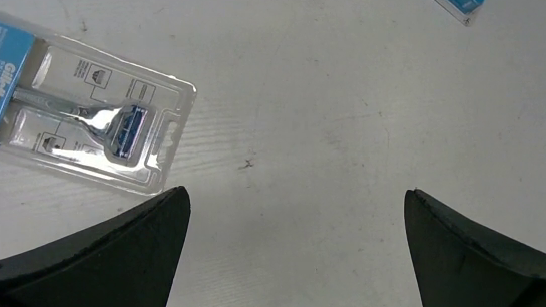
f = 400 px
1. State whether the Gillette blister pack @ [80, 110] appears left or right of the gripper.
left
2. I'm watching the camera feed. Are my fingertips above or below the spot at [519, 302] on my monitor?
above
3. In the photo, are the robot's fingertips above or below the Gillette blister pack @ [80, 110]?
below
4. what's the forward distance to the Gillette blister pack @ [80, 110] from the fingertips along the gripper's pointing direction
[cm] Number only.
12.7
